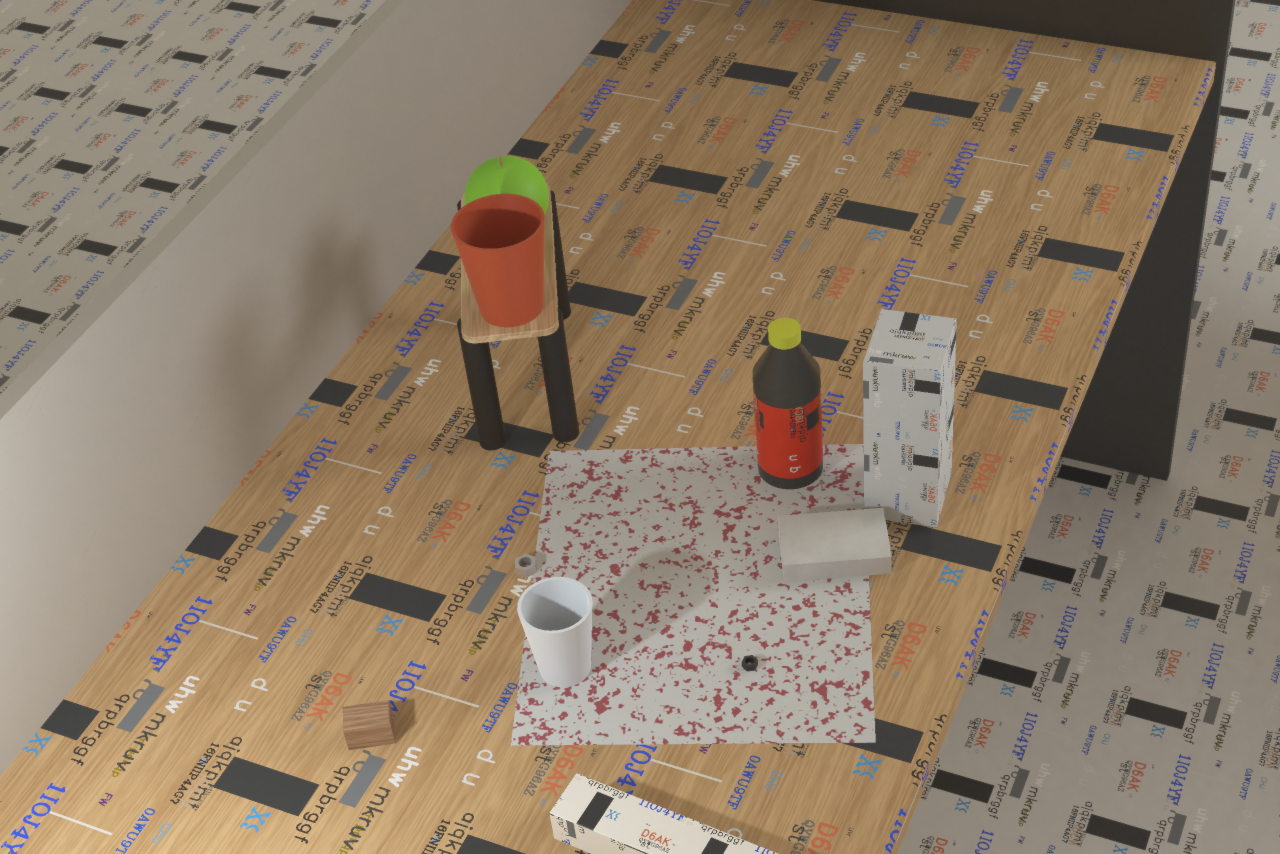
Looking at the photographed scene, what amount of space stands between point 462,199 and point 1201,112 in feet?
3.22

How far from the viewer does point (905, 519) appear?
6.052 ft

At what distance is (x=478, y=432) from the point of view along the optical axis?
1964mm

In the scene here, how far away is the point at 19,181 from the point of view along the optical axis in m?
3.68

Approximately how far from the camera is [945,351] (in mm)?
1728

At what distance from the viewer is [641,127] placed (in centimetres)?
237.4

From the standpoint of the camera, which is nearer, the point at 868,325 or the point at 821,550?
the point at 821,550

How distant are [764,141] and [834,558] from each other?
0.71 m

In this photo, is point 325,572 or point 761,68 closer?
point 325,572

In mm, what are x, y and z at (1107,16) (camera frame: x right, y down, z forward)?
(573, -503, 2394)

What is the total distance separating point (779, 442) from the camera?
1.85 meters

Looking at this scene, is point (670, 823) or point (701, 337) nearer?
point (670, 823)

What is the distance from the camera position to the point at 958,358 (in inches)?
79.35

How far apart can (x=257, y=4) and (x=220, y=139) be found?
1.627 feet

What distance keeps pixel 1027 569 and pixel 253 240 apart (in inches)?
51.57

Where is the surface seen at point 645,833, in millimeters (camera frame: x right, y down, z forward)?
(4, 327, 1570)

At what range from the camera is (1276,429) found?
2909mm
